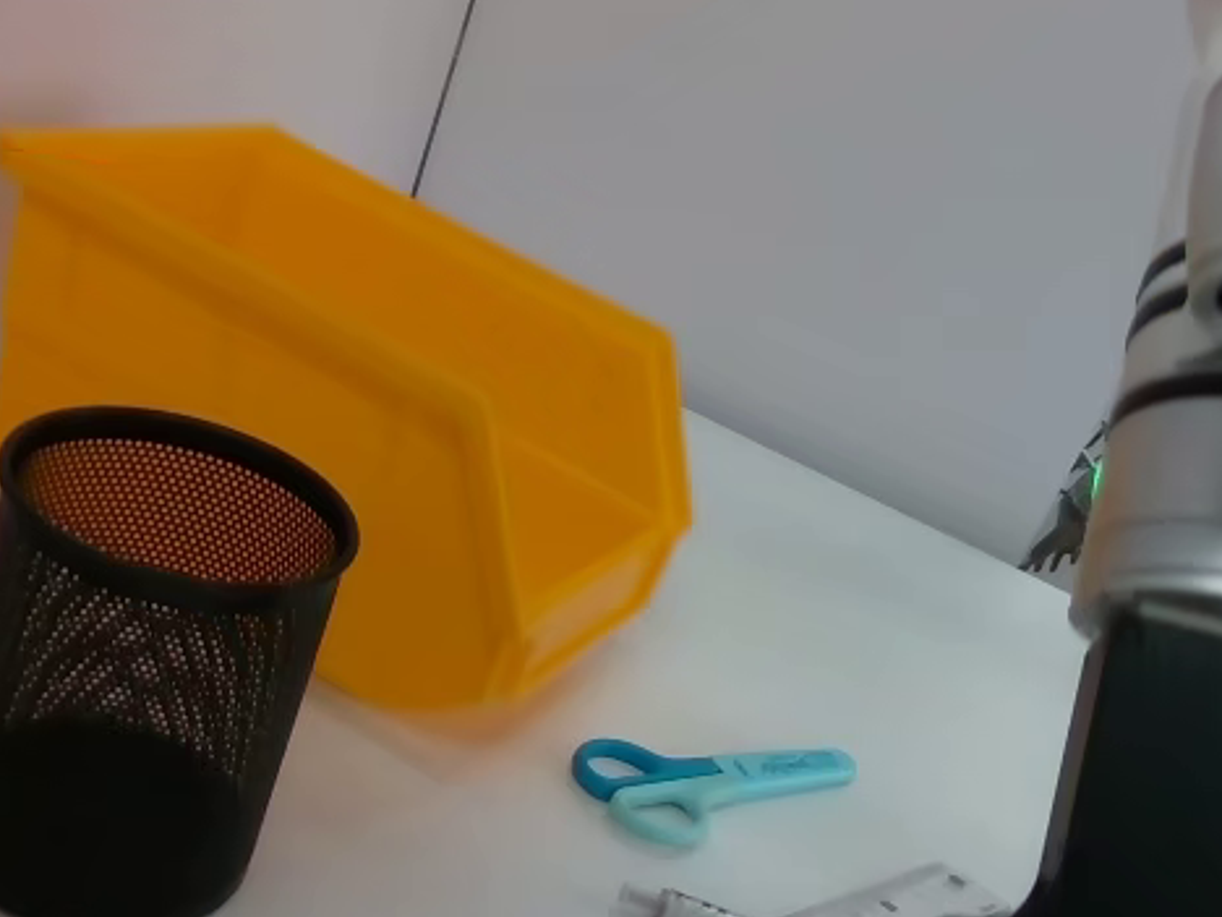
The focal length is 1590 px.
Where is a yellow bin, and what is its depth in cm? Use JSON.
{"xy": [223, 275], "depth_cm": 47.2}
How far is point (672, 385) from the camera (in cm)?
57.0
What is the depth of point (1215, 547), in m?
0.307
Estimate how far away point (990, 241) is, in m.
0.839
